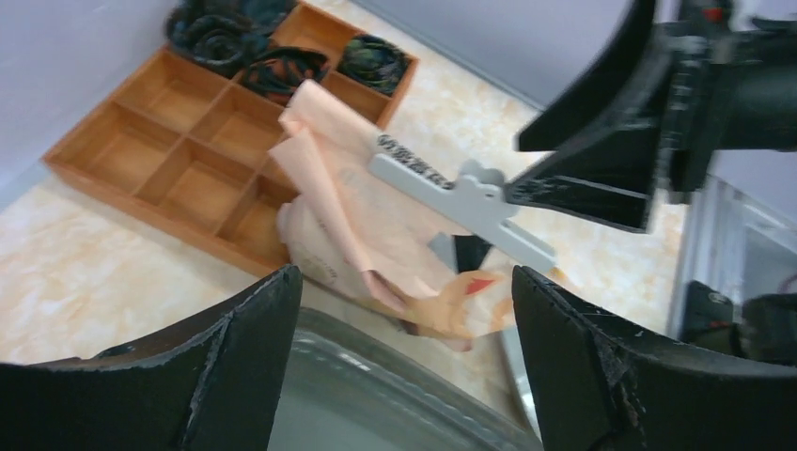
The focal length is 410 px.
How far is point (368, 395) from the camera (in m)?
0.399
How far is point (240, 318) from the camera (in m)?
0.096
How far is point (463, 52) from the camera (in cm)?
64.9
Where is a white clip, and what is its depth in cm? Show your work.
Location: (472, 204)
Opposite edges: (457, 222), (490, 168)
Size in the image = √((490 − 457)² + (222 − 168)²) = 63 px
Actual size ≈ 4.2 cm
Depth = focal length × actual size ÷ size in the image = 410 × 4.2 ÷ 63 = 27.3 cm
